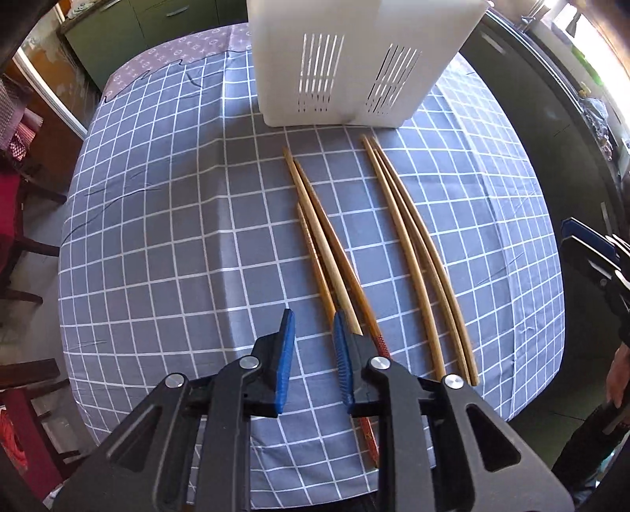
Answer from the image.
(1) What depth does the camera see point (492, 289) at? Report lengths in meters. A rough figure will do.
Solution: about 0.18 meters
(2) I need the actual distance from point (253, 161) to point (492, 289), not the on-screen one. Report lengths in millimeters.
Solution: about 241 millimeters
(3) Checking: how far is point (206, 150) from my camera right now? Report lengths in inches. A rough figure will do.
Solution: about 7 inches
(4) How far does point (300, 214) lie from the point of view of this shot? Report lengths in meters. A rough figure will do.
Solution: about 0.17 meters
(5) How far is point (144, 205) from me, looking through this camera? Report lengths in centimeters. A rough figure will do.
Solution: about 16 centimeters
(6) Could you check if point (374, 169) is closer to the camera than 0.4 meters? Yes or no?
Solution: yes
